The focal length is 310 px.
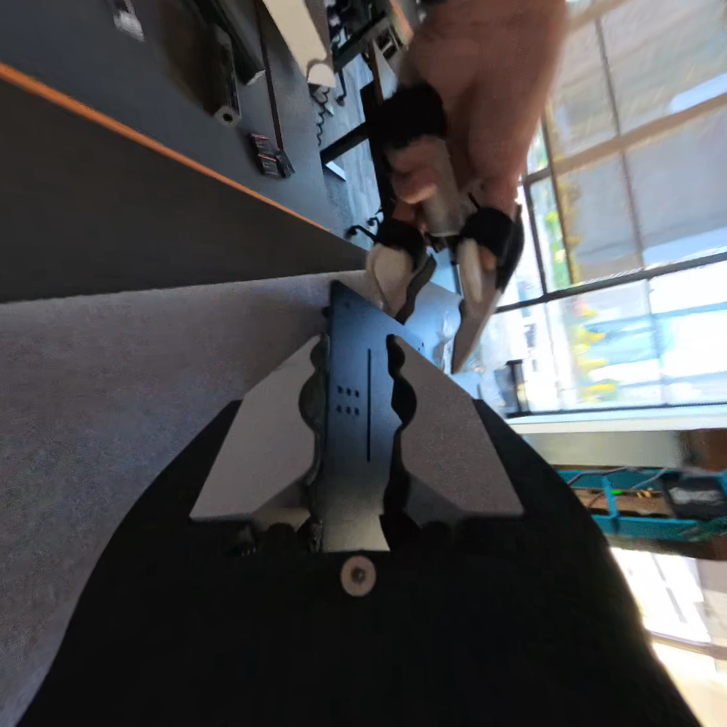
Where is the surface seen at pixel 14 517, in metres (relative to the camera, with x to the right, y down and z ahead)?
(-0.083, 0.037, 0.073)

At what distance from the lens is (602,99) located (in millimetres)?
2778

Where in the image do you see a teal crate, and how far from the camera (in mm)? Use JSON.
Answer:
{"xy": [629, 499], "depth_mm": 301}

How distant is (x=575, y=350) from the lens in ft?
10.040

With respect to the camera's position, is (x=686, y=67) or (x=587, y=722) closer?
(x=587, y=722)

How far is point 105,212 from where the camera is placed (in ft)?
0.331

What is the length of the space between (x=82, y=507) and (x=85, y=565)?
0.049 ft

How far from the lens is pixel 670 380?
2705 mm

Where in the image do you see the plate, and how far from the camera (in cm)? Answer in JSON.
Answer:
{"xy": [354, 432], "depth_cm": 16.9}

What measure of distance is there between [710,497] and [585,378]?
3.369 metres

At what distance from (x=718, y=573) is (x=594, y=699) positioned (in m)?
4.297

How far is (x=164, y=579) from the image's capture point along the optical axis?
5.3cm

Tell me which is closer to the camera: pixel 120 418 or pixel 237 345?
pixel 120 418

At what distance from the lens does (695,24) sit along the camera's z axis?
243.9 centimetres

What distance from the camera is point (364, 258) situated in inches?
9.88

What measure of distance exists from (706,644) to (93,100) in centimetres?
493.6

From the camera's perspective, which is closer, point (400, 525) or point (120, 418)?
point (120, 418)

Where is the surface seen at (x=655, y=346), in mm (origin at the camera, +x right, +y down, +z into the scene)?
(2620, -151, 2736)

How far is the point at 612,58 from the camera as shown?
2.721 metres
